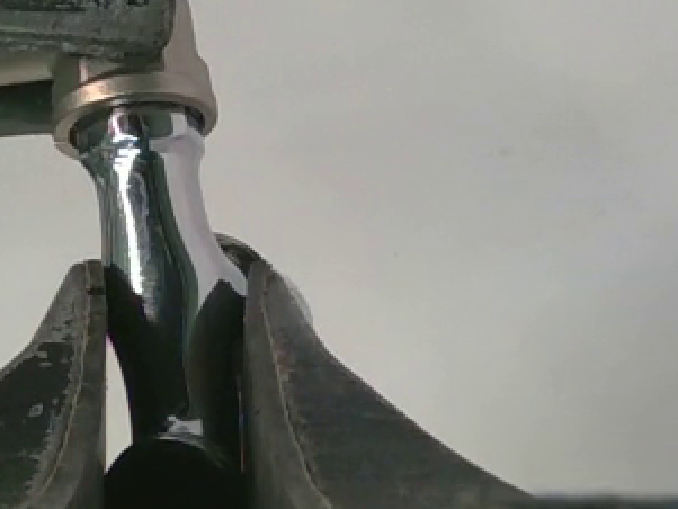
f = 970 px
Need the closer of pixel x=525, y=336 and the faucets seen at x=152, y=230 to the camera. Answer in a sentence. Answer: Of the two, pixel x=525, y=336 and the faucets seen at x=152, y=230, the one nearest the camera is the faucets seen at x=152, y=230.
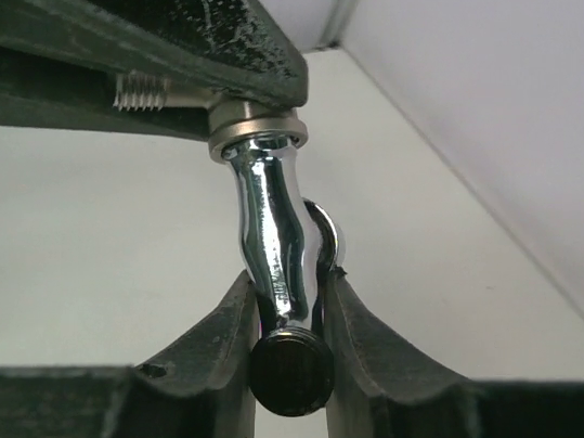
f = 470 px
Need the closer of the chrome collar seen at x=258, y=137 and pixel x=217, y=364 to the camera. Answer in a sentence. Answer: Of the two, the chrome collar seen at x=258, y=137 and pixel x=217, y=364, the one nearest the camera is pixel x=217, y=364.
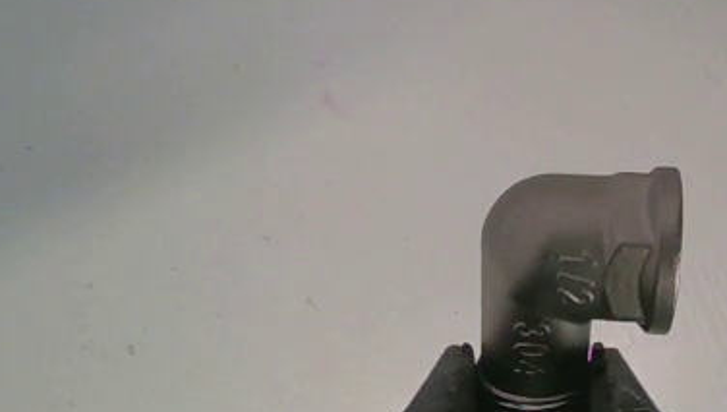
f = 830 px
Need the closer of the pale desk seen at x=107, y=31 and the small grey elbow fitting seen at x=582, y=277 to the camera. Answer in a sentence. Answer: Of the two, the pale desk seen at x=107, y=31 and the small grey elbow fitting seen at x=582, y=277, the one nearest the camera is the small grey elbow fitting.
